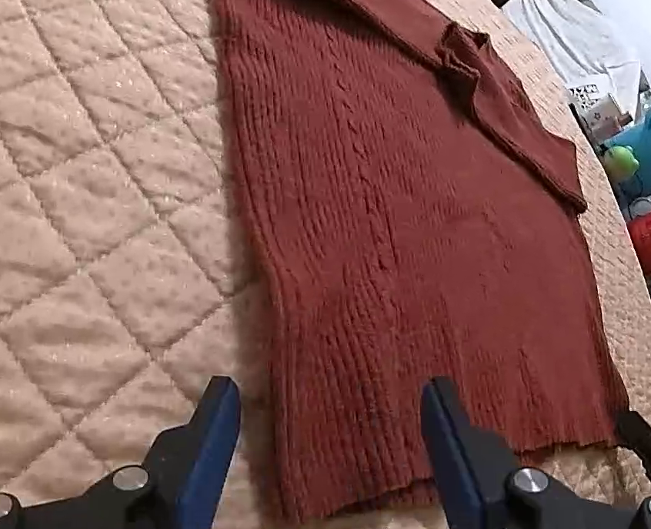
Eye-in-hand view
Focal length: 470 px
<question>Where along the depth axis is the rust-red knit sweater located at (397, 195), counting from the camera, in inches?</question>
<answer>Roughly 7.7 inches from the viewpoint.</answer>
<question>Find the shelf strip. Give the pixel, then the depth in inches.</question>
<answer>I can't find the shelf strip in this picture.</answer>
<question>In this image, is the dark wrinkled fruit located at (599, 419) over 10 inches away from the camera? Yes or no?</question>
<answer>I can't answer that: there isn't a dark wrinkled fruit in the photo.</answer>
